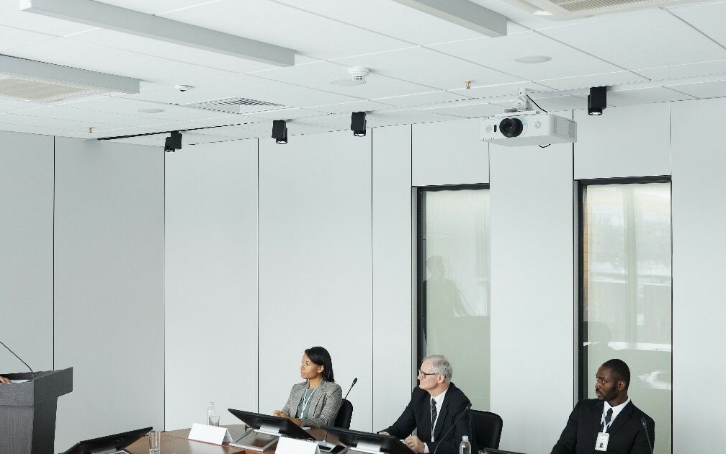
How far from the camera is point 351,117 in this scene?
272 inches

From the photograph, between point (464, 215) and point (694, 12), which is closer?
point (694, 12)

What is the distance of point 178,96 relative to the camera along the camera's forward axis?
19.7 feet

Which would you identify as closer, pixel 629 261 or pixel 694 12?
pixel 694 12

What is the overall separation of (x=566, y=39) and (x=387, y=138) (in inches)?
133

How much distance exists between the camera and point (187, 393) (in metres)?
9.08

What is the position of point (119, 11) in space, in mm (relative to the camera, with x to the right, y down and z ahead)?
(-1070, -943, 3802)

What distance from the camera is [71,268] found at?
852 centimetres

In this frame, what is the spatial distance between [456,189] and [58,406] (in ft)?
14.1

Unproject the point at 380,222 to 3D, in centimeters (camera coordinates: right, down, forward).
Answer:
(16, -4, 761)

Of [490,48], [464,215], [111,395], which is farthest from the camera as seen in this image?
[111,395]

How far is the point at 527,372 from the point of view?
266 inches

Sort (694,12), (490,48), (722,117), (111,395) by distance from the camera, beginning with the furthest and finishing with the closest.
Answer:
(111,395), (722,117), (490,48), (694,12)

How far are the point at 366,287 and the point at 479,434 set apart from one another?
240 cm

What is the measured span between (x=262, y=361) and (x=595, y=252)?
3.47m

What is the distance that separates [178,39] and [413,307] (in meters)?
3.91

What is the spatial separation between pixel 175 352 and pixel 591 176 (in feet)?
16.1

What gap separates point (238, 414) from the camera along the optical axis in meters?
5.28

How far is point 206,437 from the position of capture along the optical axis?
5420 mm

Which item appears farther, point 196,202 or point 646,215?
point 196,202

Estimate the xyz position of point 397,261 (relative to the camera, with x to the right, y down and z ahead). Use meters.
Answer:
(0.30, 0.30, 7.49)

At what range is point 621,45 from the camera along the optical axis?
442cm

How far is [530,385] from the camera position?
6.74m
